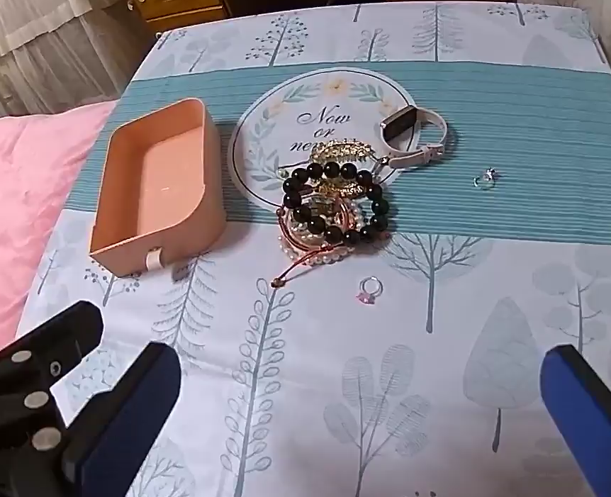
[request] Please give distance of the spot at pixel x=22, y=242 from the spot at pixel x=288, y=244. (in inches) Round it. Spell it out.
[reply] twenty-four inches
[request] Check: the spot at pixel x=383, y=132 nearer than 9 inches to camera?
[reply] nope
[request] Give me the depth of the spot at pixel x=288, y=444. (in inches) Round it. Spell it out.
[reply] twelve inches
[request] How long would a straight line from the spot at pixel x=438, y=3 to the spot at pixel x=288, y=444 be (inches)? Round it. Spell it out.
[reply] twenty-two inches
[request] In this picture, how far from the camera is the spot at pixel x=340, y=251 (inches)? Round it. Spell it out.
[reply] fourteen inches
